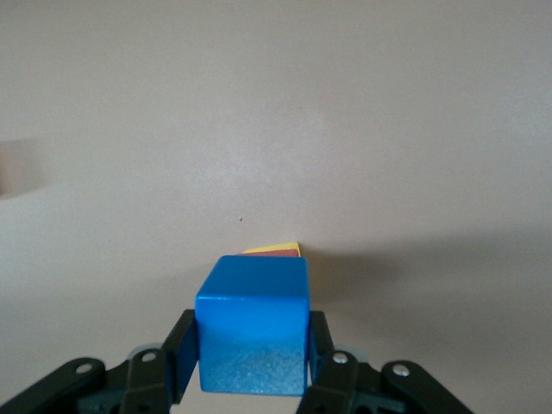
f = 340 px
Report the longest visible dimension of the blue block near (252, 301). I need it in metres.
Approx. 0.067 m.

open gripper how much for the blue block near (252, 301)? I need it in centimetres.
Approx. 4.8 cm.

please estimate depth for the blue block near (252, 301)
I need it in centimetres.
Approx. 14.2 cm.

